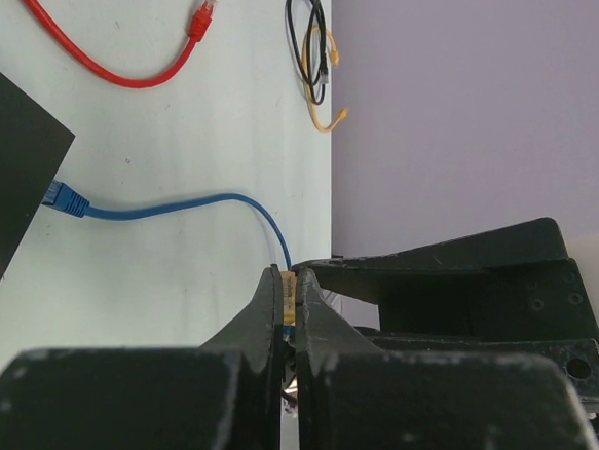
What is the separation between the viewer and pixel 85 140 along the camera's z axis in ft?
0.78

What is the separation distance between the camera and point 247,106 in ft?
1.40

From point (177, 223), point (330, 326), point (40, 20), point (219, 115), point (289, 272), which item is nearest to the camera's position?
point (330, 326)

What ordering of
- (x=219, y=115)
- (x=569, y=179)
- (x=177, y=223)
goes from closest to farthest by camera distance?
(x=177, y=223) → (x=219, y=115) → (x=569, y=179)

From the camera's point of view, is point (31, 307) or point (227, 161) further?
point (227, 161)

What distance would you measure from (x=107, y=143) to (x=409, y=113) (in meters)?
0.63

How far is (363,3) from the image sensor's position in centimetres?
74.2

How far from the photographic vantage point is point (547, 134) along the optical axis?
0.70 metres

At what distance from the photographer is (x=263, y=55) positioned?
17.99 inches

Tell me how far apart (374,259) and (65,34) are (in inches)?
8.01

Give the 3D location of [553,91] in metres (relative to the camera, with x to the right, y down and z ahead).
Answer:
(0.433, -0.227, 0.685)

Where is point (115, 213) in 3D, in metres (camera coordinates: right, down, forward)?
(-0.120, -0.008, 0.259)

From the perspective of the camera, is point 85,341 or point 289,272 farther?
point 85,341

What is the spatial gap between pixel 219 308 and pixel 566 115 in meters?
0.67

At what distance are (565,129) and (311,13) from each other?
475 millimetres

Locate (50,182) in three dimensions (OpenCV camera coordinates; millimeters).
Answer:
(-120, -21, 191)

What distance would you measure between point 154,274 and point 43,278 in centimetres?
9.3

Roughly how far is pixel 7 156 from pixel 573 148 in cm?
80.2

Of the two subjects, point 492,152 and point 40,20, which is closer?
point 40,20

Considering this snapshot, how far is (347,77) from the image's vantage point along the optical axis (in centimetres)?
77.9

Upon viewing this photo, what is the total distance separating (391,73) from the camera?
0.76 metres

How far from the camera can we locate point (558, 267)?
0.609 feet

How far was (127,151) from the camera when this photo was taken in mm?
271
